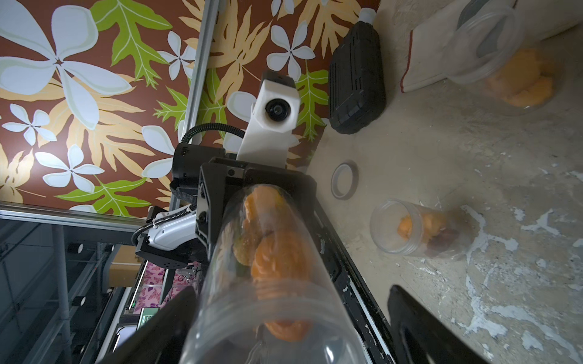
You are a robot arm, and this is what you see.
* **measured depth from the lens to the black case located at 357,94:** 45.2 cm.
